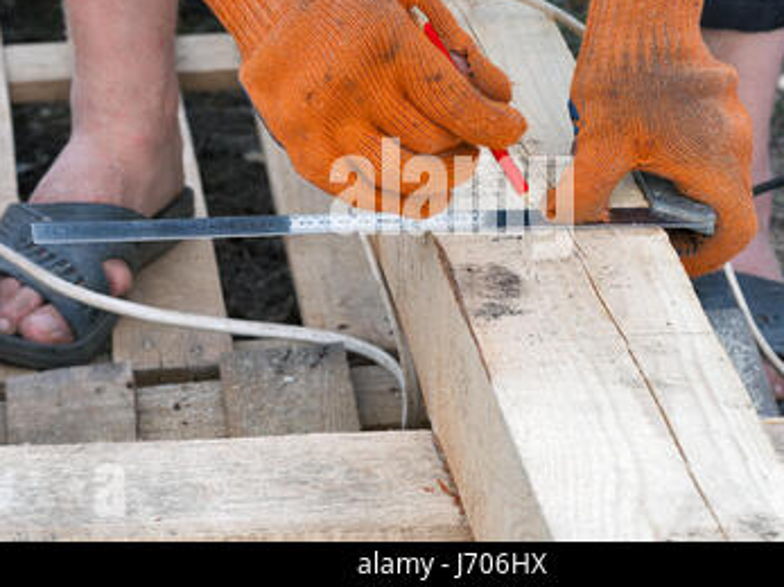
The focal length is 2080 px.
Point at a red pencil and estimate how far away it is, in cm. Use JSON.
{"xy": [493, 152], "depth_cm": 130.1}
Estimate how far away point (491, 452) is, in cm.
119.1
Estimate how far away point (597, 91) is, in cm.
131.8
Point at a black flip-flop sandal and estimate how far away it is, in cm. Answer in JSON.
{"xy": [776, 323], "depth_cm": 162.9}
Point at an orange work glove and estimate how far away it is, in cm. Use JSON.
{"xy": [346, 57], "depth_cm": 123.4}
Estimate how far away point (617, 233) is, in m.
1.326
